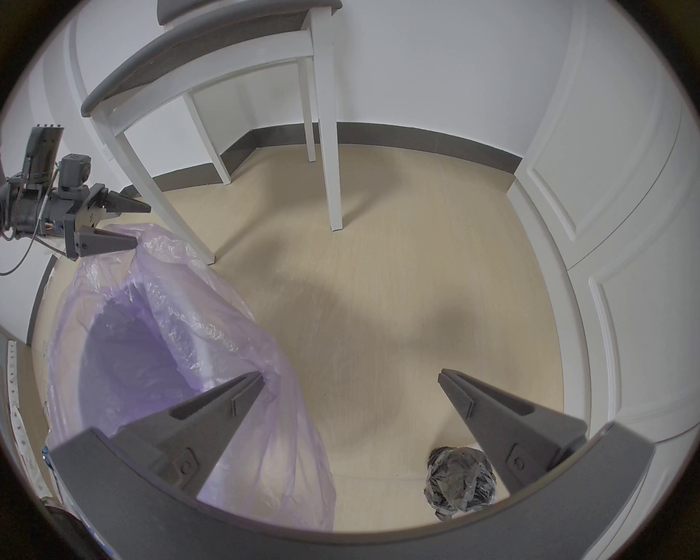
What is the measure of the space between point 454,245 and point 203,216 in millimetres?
752

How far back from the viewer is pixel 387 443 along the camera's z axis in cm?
24.3

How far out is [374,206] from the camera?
1.612 feet

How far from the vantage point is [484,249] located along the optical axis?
0.424 metres

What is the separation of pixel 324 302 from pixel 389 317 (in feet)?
0.422

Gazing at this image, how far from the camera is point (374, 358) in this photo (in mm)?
312

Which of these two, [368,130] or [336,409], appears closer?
[336,409]

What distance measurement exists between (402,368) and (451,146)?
836mm

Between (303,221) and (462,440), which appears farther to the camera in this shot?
(303,221)

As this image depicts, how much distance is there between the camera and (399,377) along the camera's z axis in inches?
11.61

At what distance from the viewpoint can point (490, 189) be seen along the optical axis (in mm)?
557

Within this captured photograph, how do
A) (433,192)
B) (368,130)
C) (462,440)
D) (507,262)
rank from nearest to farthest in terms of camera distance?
(462,440) → (507,262) → (433,192) → (368,130)

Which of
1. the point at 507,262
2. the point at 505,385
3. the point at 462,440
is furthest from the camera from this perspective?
the point at 507,262

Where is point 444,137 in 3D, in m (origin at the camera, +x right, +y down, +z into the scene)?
(0.381, -0.570, 0.593)

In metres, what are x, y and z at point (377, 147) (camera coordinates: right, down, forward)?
(0.112, -0.542, 0.670)

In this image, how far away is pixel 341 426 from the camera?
25.9 centimetres

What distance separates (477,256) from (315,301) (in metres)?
0.399

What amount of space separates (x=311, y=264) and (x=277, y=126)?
2.244 ft

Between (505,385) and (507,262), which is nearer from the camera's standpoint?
(505,385)

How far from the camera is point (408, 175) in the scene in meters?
0.570

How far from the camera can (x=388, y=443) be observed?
24.3 centimetres

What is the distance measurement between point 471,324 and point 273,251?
18.14 inches

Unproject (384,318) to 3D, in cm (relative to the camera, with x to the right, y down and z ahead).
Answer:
(6.4, 7.1, 34.6)
